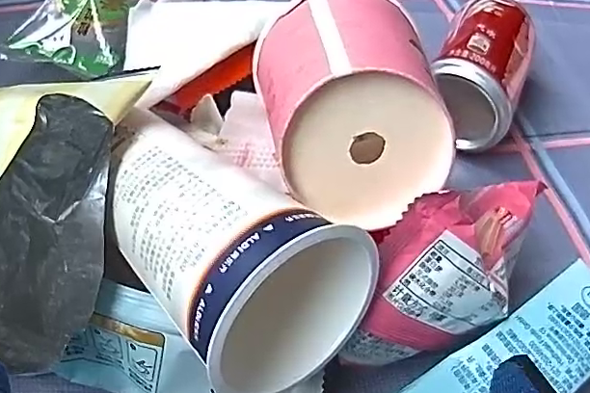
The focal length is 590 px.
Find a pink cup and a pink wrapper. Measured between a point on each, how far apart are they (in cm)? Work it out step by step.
Pink cup: at (358, 111), depth ≈ 17.0 cm
Pink wrapper: at (443, 275), depth ≈ 17.8 cm
Gap in the image plane ≈ 5.7 cm
Depth gap = 17.8 - 17.0 = 0.8 cm
Straight-line distance = √(gap in the image plane² + depth gap²) = √(5.7² + 0.8²) = 5.8 cm
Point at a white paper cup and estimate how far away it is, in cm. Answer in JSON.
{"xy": [243, 267], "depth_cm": 14.3}
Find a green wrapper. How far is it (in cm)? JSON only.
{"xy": [73, 30], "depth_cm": 32.1}
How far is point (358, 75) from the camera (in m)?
0.162
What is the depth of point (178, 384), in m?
0.205
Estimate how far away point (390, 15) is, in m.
0.204
